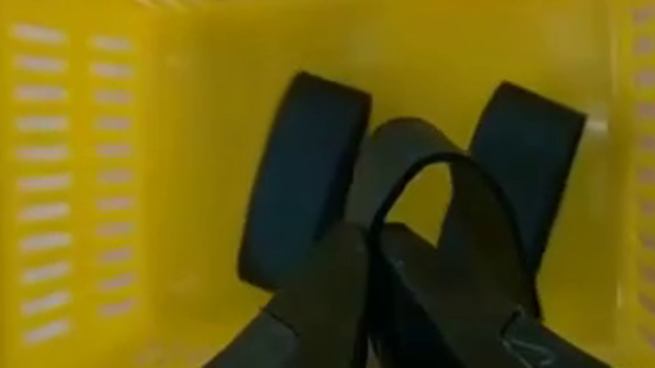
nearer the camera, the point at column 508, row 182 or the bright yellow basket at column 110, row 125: The point at column 508, row 182
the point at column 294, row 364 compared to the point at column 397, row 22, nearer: The point at column 294, row 364
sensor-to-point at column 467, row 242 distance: 156 millimetres
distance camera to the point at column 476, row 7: 169 millimetres
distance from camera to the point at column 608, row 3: 160 millimetres
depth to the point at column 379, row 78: 178 millimetres
